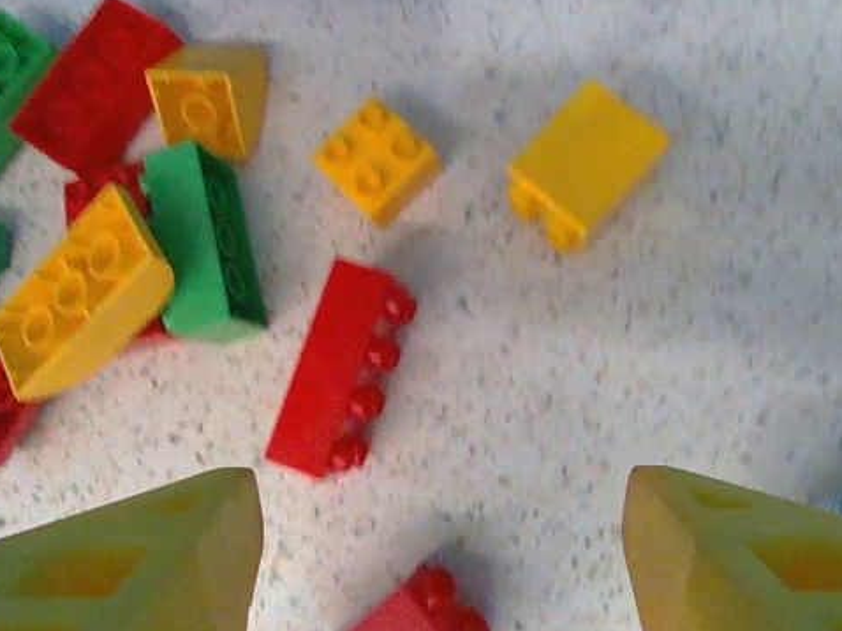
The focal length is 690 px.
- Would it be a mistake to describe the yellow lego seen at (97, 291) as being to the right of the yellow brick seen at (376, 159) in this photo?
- Yes.
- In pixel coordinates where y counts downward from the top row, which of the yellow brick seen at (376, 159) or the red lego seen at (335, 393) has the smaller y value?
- The yellow brick.
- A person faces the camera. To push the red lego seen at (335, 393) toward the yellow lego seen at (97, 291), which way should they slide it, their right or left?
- Right.
